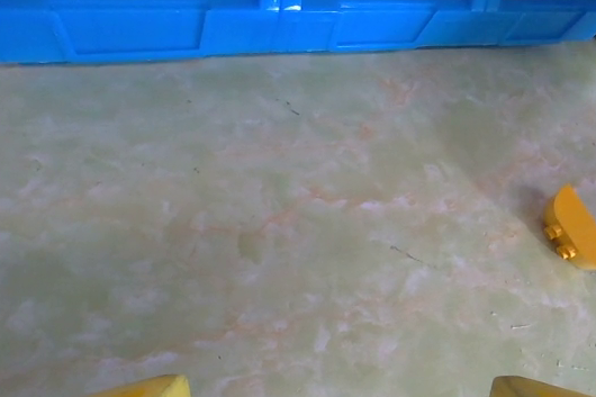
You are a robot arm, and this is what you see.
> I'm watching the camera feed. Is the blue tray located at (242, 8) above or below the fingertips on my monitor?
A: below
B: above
B
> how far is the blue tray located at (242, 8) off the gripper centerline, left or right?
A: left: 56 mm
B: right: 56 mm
A
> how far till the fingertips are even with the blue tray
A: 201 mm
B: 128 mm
A
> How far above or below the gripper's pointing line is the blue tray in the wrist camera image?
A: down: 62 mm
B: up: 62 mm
B
